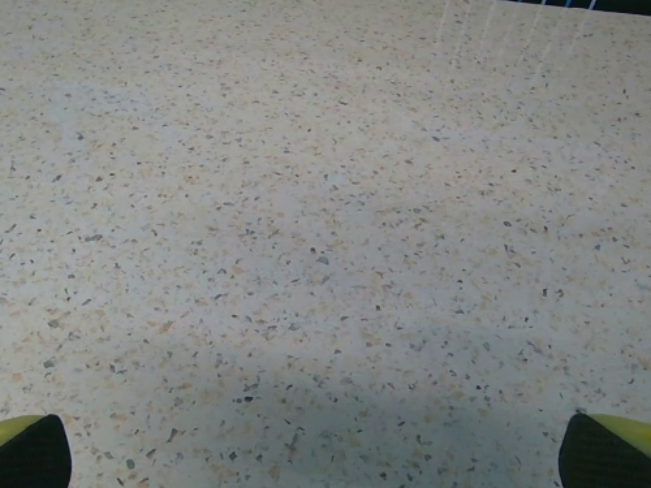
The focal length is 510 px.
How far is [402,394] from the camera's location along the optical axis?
0.605ft

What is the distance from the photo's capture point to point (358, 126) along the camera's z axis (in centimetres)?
28.5

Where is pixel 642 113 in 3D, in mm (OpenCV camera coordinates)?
(190, -78, 312)

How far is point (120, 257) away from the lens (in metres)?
0.215

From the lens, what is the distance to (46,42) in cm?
32.2

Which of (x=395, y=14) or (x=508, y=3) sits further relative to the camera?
(x=508, y=3)

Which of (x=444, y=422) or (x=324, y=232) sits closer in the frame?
(x=444, y=422)

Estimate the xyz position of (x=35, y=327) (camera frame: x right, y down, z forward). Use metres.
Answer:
(-0.112, 0.032, 0.191)

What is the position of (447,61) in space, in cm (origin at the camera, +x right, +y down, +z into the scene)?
(7.9, -11.9, 33.7)

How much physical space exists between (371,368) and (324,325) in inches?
0.98

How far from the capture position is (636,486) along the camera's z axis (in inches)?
2.93

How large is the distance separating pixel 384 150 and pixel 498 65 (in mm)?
123

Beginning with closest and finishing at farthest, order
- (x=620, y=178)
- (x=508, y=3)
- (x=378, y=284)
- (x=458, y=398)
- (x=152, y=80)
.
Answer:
(x=458, y=398), (x=378, y=284), (x=620, y=178), (x=152, y=80), (x=508, y=3)

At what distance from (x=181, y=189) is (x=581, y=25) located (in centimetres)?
32.2

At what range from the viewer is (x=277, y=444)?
0.556ft

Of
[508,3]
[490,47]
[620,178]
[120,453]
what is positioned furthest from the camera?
[508,3]

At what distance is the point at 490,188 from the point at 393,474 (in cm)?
15.2

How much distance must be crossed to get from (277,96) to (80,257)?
0.147 meters

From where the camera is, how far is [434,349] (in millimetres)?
197

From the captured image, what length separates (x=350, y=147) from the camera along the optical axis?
0.273 metres

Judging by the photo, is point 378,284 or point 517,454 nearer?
point 517,454

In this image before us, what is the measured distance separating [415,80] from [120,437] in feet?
0.847

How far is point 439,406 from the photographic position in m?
0.182
